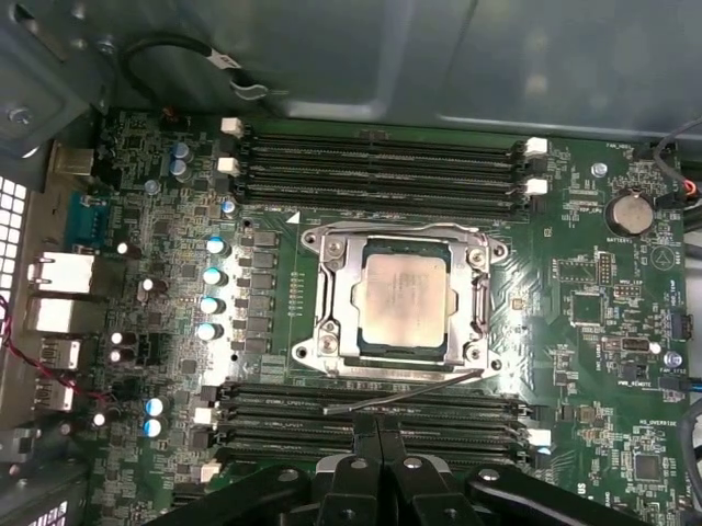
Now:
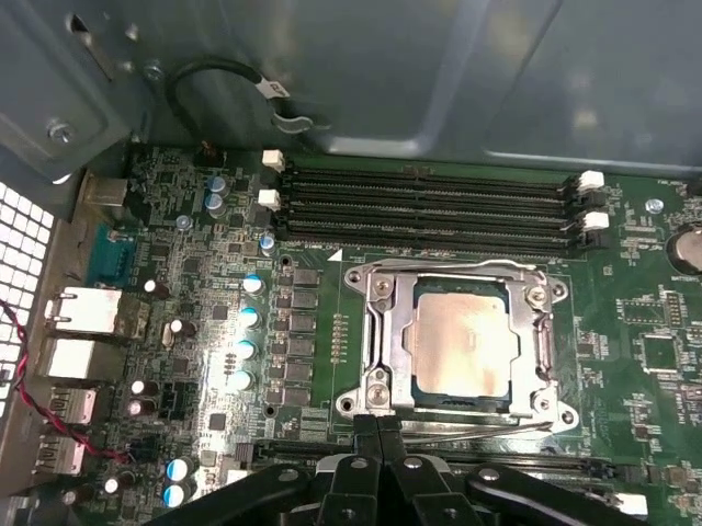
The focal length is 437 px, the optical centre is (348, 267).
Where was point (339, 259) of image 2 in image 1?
[297, 221]
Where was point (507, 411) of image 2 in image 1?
[442, 359]
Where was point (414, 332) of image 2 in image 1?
[362, 289]
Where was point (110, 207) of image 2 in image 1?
[79, 176]
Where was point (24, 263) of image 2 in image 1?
[3, 233]
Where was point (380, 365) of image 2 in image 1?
[330, 318]
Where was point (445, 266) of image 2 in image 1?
[394, 229]
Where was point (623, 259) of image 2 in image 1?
[564, 221]
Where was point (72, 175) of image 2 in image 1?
[40, 148]
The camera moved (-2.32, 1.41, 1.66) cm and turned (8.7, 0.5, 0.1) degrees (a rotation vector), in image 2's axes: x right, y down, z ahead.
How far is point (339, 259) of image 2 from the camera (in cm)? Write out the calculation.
Match in image 1: (297, 221)
Lens distortion: small
Corrected for the turn = (297, 221) rotated by (-8.7, -0.5, -0.1) degrees = (293, 288)
Shift in x = 293 − 339 = -46 px
Pixels from centre = 293 − 348 = -55 px
Depth = (focal length × move right − pixels from centre × move ahead) / shift = (437 × (-2.32) − (-55) × 1.66) / (-46) = (-1013.84 − (-91.3)) / (-46) = -922.54 / (-46) = 20.1 cm
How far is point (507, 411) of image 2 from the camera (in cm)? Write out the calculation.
Match in image 1: (442, 359)
Lens distortion: small
Corrected for the turn = (442, 359) rotated by (-8.7, -0.5, -0.1) degrees = (442, 431)
Shift in x = 442 − 507 = -65 px
Pixels from centre = 442 − 348 = 94 px
Depth = (focal length × move right − pixels from centre × move ahead) / shift = (437 × (-2.32) − 94 × 1.66) / (-65) = (-1013.84 − 156.04) / (-65) = -1169.88 / (-65) = 18.0 cm
